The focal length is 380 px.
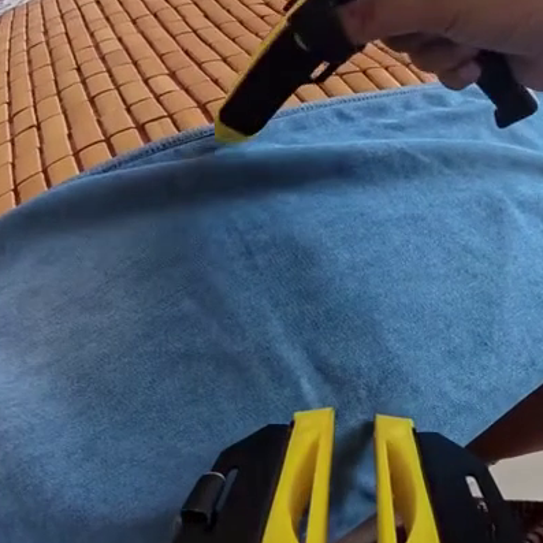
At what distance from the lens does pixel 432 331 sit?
20.7 cm

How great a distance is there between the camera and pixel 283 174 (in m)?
0.266

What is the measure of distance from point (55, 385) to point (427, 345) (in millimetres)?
208

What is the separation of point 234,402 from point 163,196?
0.144 metres

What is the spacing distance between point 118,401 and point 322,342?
0.112 metres

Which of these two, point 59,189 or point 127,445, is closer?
point 127,445

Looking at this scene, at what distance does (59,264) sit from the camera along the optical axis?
0.233 meters

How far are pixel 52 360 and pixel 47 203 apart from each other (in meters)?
0.112

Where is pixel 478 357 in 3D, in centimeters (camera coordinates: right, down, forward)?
(12.0, 4.5, 20.0)

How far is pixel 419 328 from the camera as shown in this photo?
208 millimetres

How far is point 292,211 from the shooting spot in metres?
0.251

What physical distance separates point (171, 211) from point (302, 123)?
0.121 meters

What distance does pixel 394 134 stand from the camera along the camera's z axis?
0.300m

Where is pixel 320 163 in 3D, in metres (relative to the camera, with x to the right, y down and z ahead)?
(0.031, -0.076, 0.271)

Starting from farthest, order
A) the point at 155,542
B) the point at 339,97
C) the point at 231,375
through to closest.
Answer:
the point at 339,97 → the point at 231,375 → the point at 155,542

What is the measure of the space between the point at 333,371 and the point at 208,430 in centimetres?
7.1

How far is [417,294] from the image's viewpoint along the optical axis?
0.219m

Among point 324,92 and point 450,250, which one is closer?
point 450,250

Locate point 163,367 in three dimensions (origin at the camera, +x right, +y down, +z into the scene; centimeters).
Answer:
(-5.7, 4.6, 19.7)

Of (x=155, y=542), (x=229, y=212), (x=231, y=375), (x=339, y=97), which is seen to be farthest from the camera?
(x=339, y=97)

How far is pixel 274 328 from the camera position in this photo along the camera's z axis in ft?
0.682

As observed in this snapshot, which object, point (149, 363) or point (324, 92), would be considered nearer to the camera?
point (149, 363)

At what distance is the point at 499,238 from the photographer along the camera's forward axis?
247 mm
